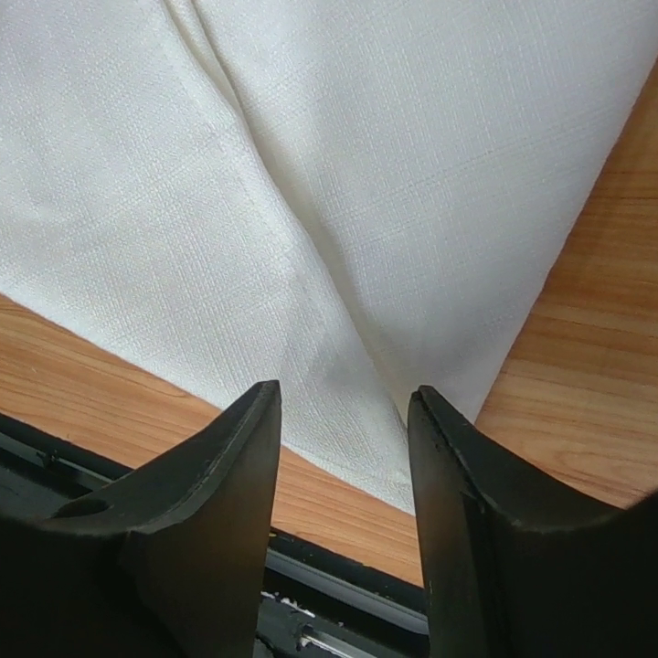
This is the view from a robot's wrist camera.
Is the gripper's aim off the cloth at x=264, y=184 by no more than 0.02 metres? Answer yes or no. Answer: no
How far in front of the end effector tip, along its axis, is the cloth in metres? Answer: 0.06 metres
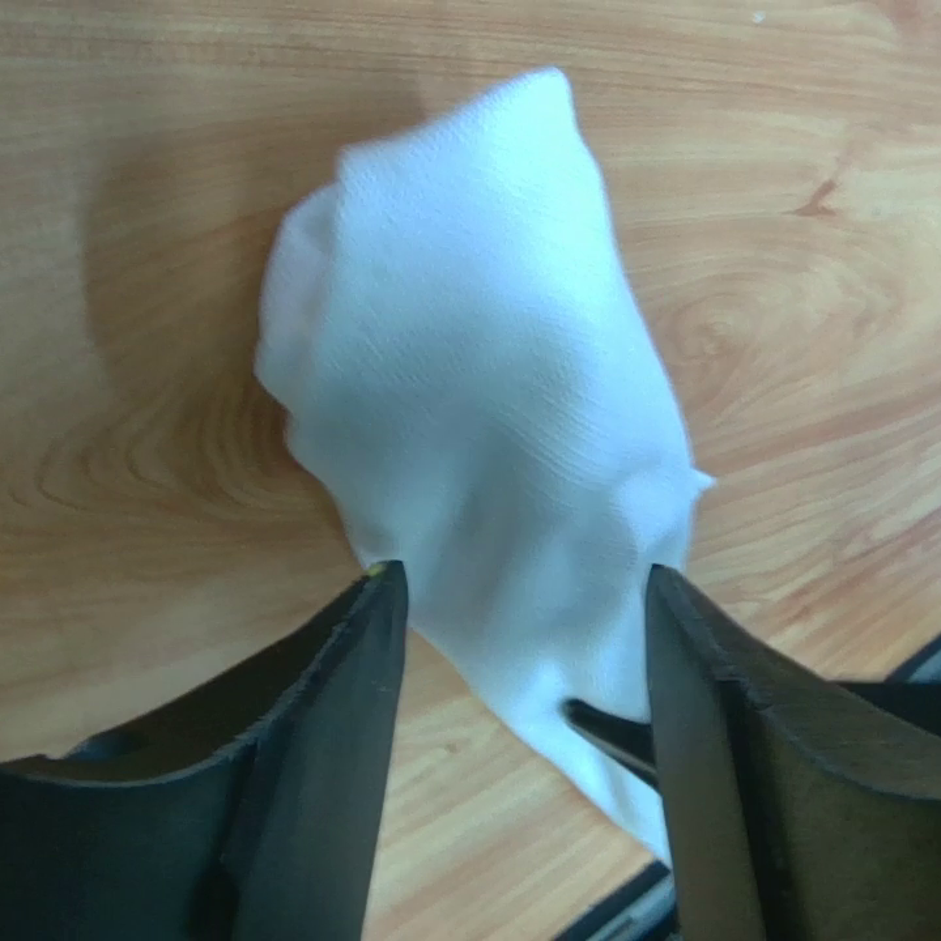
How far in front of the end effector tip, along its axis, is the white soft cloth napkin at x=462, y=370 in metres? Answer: 0.03 metres
